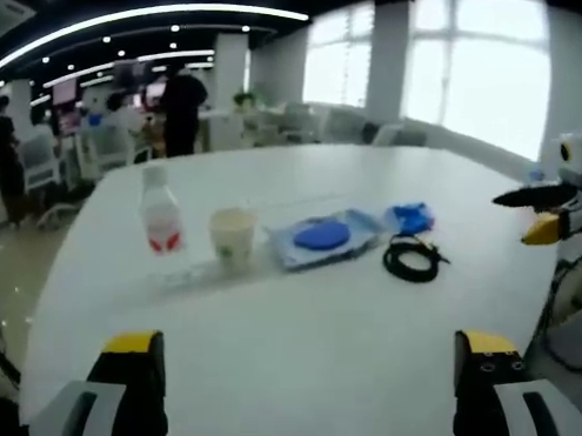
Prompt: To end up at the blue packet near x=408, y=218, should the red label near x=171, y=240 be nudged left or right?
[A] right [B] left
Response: [A]

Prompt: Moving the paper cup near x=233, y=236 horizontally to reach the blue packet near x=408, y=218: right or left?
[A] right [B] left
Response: [A]

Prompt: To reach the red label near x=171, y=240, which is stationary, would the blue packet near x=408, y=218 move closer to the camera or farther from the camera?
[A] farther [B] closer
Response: [B]

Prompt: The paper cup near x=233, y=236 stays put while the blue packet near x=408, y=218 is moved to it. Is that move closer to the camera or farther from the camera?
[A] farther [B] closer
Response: [B]

